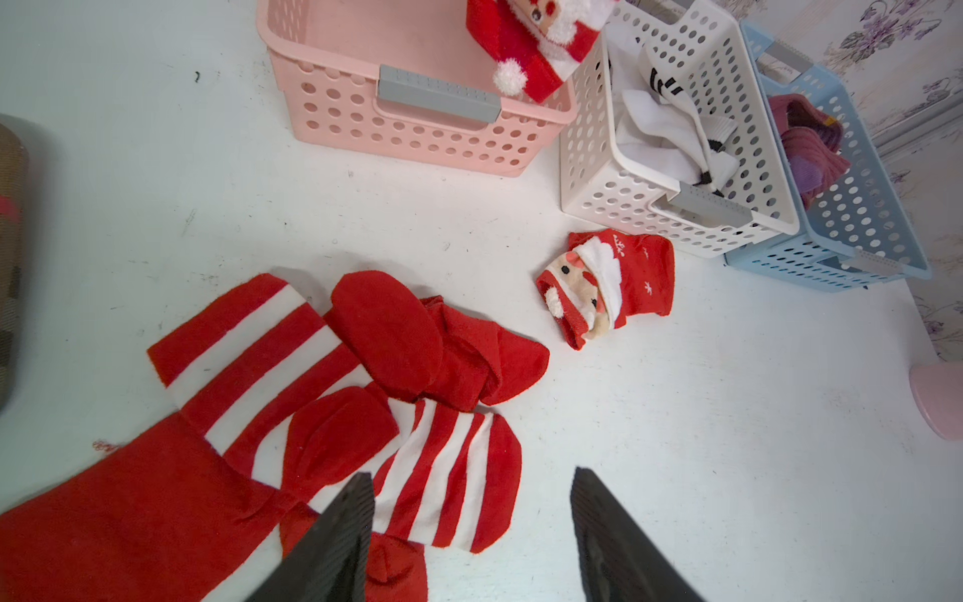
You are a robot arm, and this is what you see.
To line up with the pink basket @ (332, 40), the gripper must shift left.
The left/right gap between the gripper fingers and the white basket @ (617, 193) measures 121 mm right.
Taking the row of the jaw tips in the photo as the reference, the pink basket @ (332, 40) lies above it.
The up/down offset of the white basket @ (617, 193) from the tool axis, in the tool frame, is 31 mm up.
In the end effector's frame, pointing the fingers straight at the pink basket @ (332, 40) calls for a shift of 126 mm left and 142 mm up.
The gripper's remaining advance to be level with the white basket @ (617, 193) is 233 mm.
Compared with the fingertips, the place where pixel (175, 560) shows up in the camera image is lower.
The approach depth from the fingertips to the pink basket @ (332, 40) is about 300 mm.
